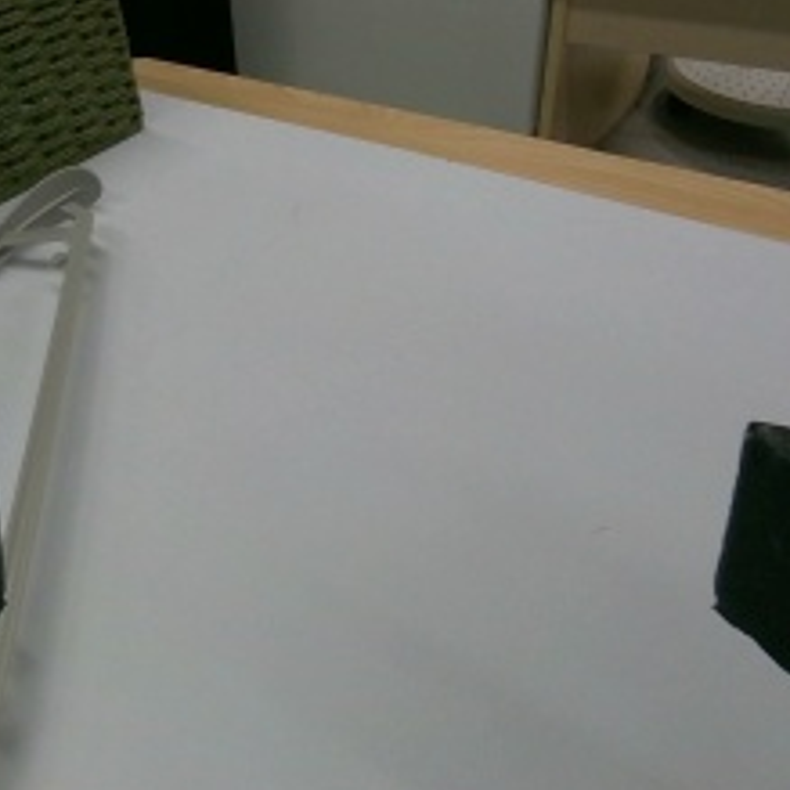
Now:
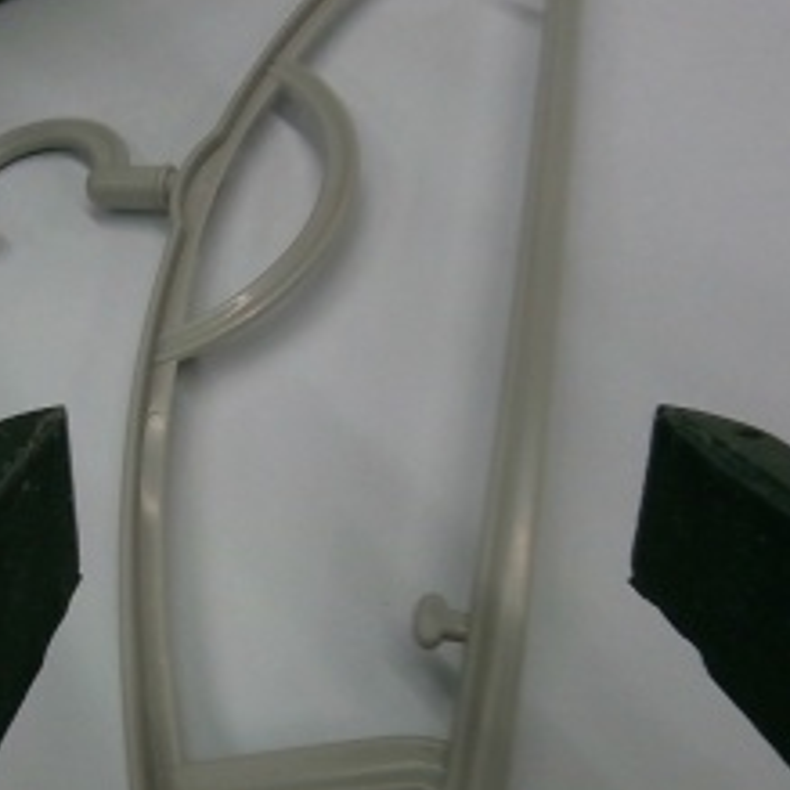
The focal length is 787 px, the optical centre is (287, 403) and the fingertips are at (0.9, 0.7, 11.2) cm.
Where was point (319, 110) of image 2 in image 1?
out of view
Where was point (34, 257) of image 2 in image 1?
out of view
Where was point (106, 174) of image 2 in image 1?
out of view
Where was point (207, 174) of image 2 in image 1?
out of view
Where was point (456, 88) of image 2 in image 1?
[18, 354]
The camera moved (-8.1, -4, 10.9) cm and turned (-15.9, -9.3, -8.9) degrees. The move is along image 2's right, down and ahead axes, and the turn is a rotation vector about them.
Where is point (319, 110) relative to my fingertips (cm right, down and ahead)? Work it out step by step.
Match in image 1: out of view, so can't triangulate
Depth ≈ 25.2 cm
Right of the camera = (x − centre x) × depth ÷ focal length = (319 − 287) × 25.2 ÷ 787 = 1.0 cm
Down from the camera = (y − centre y) × depth ÷ focal length = (110 − 403) × 25.2 ÷ 787 = -9.4 cm
From the fingertips = (right, down, depth) − fingertips = (1.0, -9.4, 25.2) − (0.9, 0.7, 11.2) = (0.1, -10.1, 14.0) cm
Between the fingers? no
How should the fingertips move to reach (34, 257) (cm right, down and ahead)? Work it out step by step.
Match in image 1: out of view, so can't triangulate
Depth ≈ 23.1 cm
Right of the camera = (x − centre x) × depth ÷ focal length = (34 − 287) × 23.1 ÷ 787 = -7.4 cm
Down from the camera = (y − centre y) × depth ÷ focal length = (257 − 403) × 23.1 ÷ 787 = -4.3 cm
From the fingertips = (right, down, depth) − fingertips = (-7.4, -4.3, 23.1) − (0.9, 0.7, 11.2) = (-8.3, -5.0, 11.9) cm
Between the fingers? no
